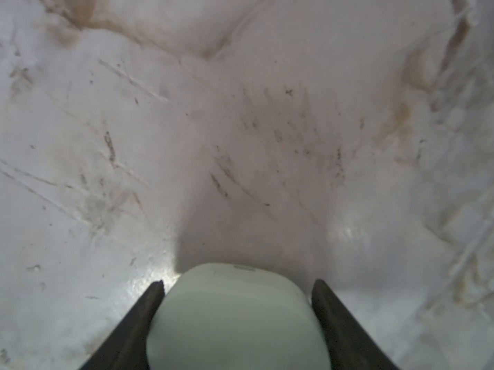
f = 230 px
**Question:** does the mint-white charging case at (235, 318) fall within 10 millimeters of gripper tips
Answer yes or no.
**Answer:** No.

